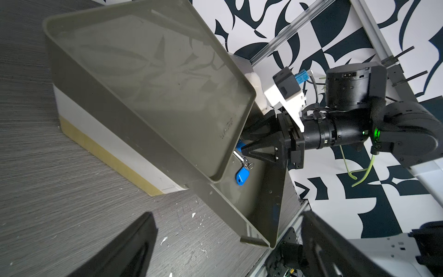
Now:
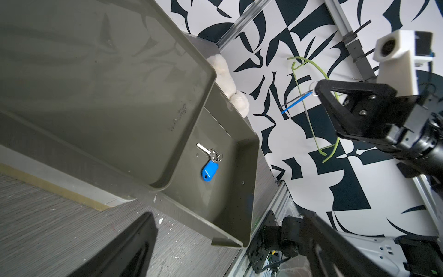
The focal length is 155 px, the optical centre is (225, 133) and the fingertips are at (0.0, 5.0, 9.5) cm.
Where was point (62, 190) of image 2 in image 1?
[131, 174]
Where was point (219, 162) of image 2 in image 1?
[250, 169]
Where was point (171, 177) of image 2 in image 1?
[222, 174]
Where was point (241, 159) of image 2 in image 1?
[270, 170]
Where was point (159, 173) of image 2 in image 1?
[214, 169]
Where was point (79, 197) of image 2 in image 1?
[140, 181]
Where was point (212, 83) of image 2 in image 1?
[253, 102]
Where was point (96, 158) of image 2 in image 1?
[176, 148]
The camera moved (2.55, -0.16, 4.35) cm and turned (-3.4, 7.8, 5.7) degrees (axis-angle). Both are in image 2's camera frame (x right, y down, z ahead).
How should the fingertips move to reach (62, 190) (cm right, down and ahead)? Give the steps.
Same point in image 1: (131, 174)
Lens distortion: small
With the camera's turn undone = (131, 174) rotated by (3.4, -7.8, -5.7) degrees = (106, 179)
Disparity in x = 106 - 62 = 44 px
Pixels from centre = 106 - 225 = -119 px
Depth = (focal length × move right - pixels from centre × move ahead) / disparity = (155 × 2.55 - (-119) × 4.35) / 44 = (395.25 - (-517.65)) / 44 = 912.9 / 44 = 20.7 cm
Right of the camera ≈ -21.9 cm
Down from the camera ≈ 7.2 cm
From the fingertips = (right, down, depth) - fingertips = (-21.9, 7.2, 20.7) - (0.0, 5.0, 9.5) = (-21.9, 2.2, 11.2) cm
Between the fingers? no
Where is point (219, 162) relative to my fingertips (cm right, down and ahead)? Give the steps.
Same point in image 1: (250, 169)
Lens distortion: small
With the camera's turn undone = (250, 169) rotated by (3.4, -7.8, -5.7) degrees = (231, 157)
Disparity in x = 231 - 219 = 12 px
Pixels from centre = 231 - 225 = 6 px
Depth = (focal length × move right - pixels from centre × move ahead) / disparity = (155 × 2.55 - 6 × 4.35) / 12 = (395.25 - 26.1) / 12 = 369.15 / 12 = 30.8 cm
Right of the camera ≈ -1.2 cm
Down from the camera ≈ 5.3 cm
From the fingertips = (right, down, depth) - fingertips = (-1.2, 5.3, 30.8) - (0.0, 5.0, 9.5) = (-1.2, 0.3, 21.3) cm
Between the fingers? no
